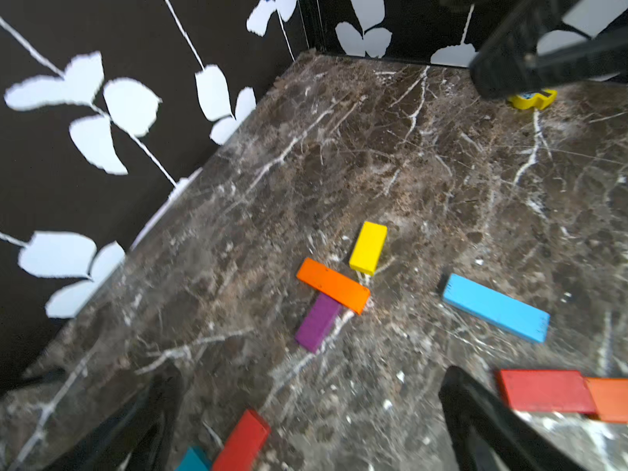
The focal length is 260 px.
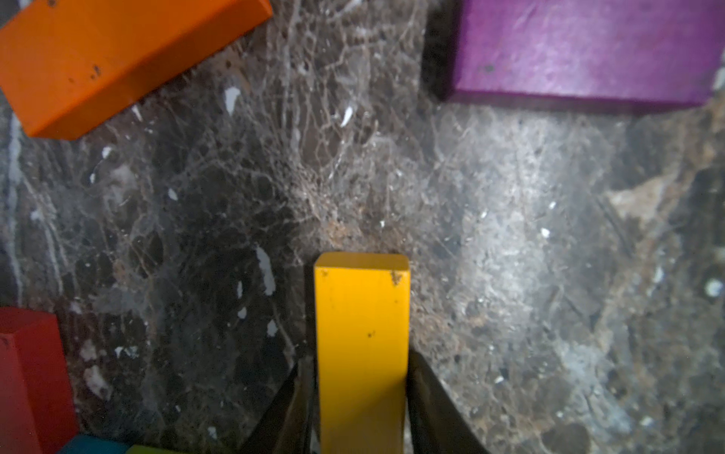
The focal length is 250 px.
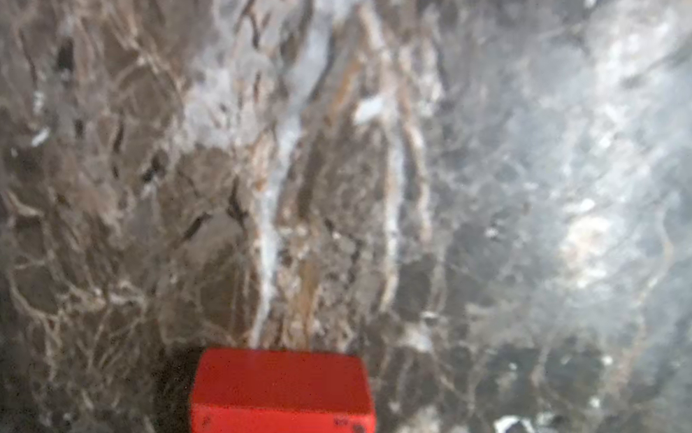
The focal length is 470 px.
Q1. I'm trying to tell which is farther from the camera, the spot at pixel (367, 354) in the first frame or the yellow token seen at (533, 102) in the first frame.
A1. the yellow token seen at (533, 102) in the first frame

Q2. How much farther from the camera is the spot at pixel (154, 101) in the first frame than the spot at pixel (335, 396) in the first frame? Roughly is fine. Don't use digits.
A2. fourteen centimetres

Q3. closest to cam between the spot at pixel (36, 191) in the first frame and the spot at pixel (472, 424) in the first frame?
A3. the spot at pixel (472, 424) in the first frame

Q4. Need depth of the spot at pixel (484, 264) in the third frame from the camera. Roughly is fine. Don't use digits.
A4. nine centimetres

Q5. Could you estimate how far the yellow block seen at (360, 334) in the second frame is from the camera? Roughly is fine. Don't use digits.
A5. eight centimetres

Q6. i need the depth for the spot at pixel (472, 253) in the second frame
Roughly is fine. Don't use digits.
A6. nine centimetres

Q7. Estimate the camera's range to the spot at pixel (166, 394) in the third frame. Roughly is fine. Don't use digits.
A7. nine centimetres

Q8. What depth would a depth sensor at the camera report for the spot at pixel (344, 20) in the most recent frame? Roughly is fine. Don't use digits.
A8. seven centimetres

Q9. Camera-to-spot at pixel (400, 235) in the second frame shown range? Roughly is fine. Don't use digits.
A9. nine centimetres

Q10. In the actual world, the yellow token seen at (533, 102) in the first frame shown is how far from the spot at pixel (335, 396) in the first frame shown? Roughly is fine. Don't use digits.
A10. forty-five centimetres

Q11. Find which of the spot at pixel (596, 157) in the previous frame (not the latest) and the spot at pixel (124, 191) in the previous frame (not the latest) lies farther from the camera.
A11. the spot at pixel (124, 191) in the previous frame (not the latest)

